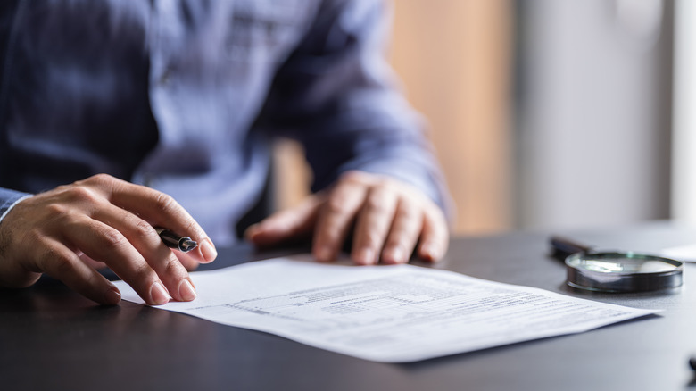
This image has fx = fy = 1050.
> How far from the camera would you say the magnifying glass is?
Roughly 683 millimeters
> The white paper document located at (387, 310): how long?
Roughly 313 millimeters
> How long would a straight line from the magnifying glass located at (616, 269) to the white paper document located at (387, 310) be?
Roughly 170 millimeters
